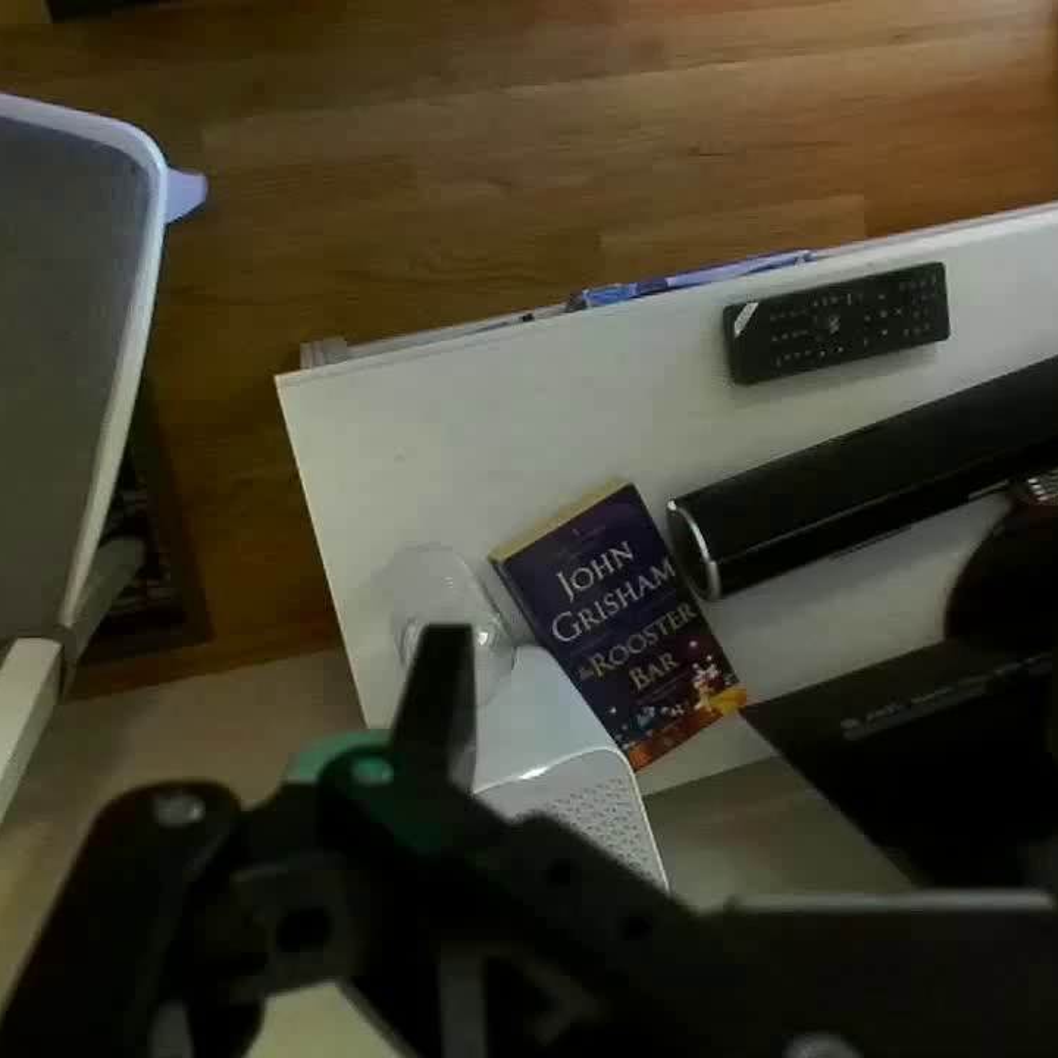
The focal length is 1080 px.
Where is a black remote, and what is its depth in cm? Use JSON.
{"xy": [838, 322], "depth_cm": 73.2}
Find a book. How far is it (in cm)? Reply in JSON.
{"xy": [617, 619], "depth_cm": 74.2}
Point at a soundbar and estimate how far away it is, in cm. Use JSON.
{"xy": [1057, 410], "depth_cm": 73.9}
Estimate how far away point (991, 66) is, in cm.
139.7
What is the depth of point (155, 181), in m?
0.784
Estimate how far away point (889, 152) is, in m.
1.394
